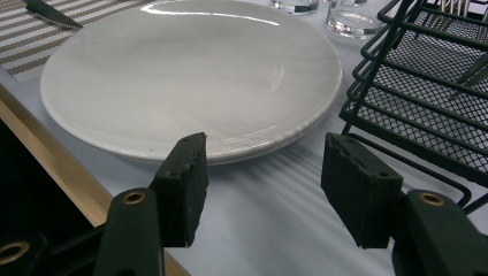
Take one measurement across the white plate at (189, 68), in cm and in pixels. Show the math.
Actual size ≈ 18.7 cm
Opposite edges: (40, 82), (341, 82)
Apparent size = 341 - 40 = 301 px
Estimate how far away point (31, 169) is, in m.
0.167
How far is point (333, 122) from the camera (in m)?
0.167
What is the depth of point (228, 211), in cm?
12.4
